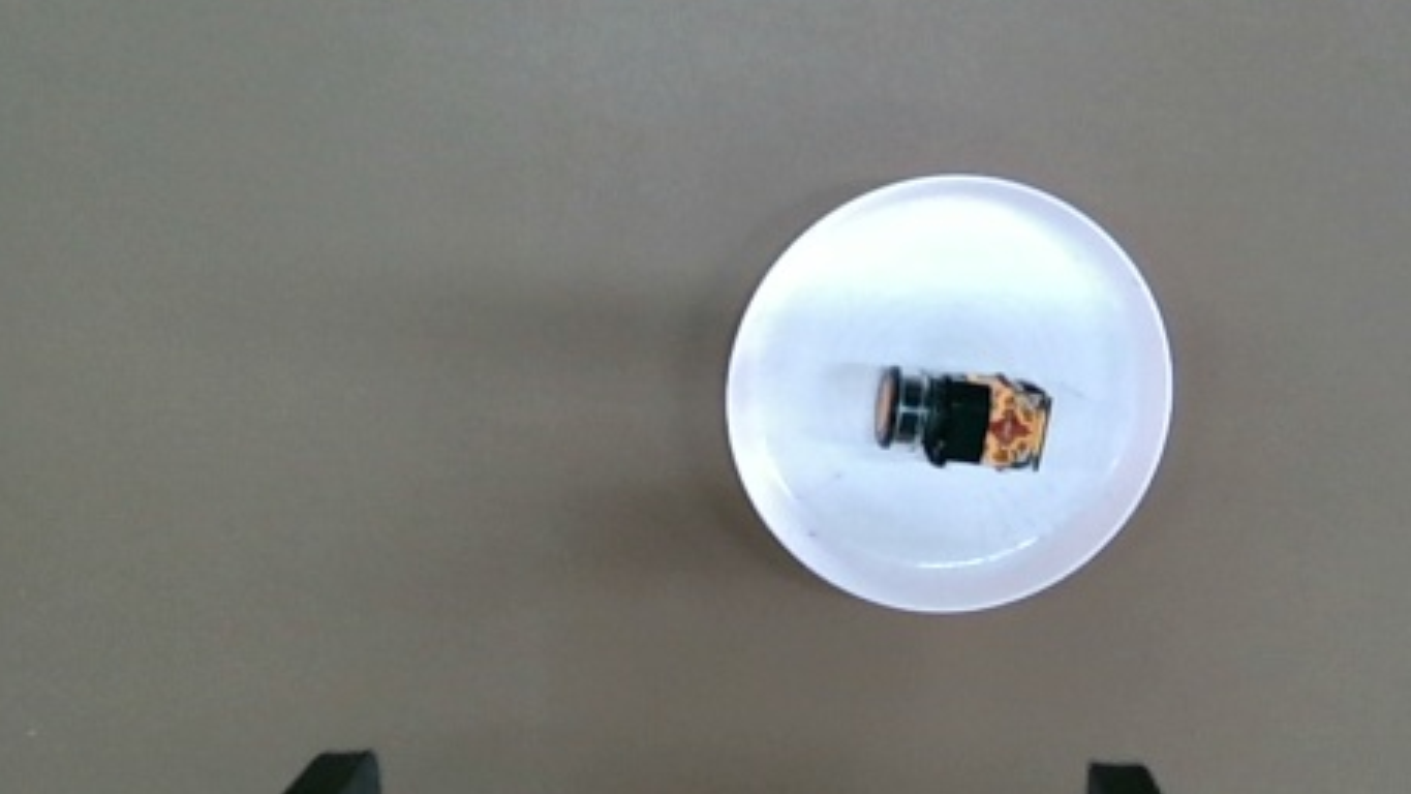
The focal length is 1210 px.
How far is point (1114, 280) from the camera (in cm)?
49.6
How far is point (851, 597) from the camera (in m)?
0.529
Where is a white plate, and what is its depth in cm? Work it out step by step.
Position in the image: (950, 271)
Opposite edges: (793, 551), (1106, 237)
Size in pixels = √((1106 − 793)² + (551 − 237)²) = 443 px
True size ≈ 18.4 cm
Distance from the camera = focal length × true size ÷ size in pixels = 1210 × 18.4 ÷ 443 = 50.3 cm
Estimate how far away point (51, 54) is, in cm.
46.7
